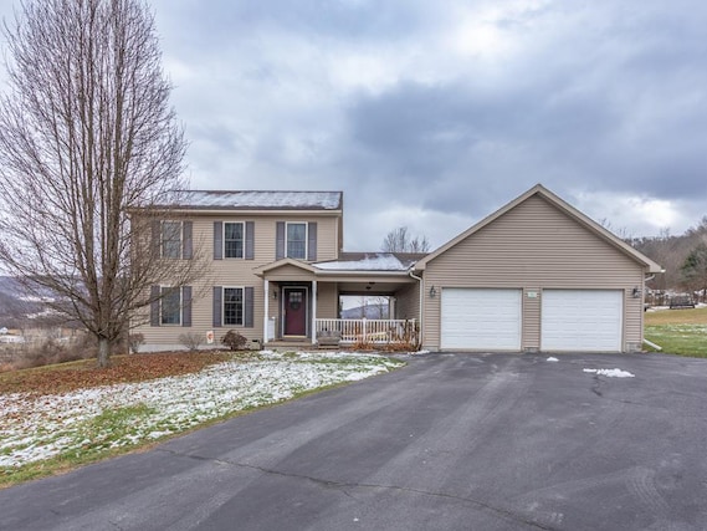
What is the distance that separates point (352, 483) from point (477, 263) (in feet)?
38.2

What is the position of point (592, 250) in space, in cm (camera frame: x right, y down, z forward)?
(765, -47, 1473)

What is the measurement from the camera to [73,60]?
12.0 meters

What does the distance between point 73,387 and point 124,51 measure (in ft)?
28.7

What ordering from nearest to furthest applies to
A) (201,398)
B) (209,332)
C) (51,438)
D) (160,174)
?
(51,438) < (201,398) < (160,174) < (209,332)

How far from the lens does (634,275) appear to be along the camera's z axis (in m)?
14.6

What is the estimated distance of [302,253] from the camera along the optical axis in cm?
1783

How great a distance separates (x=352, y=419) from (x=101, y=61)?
37.9 ft

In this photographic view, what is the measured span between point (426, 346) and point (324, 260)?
524cm

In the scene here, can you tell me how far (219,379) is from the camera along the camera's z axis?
10.3 meters

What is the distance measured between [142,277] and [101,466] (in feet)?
27.1

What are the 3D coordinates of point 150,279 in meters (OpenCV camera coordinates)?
(-5.65, 0.38, 12.95)

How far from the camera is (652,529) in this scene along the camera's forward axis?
3.31 metres

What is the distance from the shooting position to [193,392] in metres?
8.97

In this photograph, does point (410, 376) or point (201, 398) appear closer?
point (201, 398)

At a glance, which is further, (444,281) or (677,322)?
(677,322)

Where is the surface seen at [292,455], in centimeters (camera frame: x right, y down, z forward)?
(-67, 210, 511)

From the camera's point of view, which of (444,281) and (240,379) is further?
(444,281)

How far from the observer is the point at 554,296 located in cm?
1484

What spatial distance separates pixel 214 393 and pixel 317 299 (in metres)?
9.31

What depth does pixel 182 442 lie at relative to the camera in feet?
19.2

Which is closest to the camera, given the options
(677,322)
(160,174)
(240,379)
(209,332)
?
(240,379)

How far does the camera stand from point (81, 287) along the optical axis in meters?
12.3
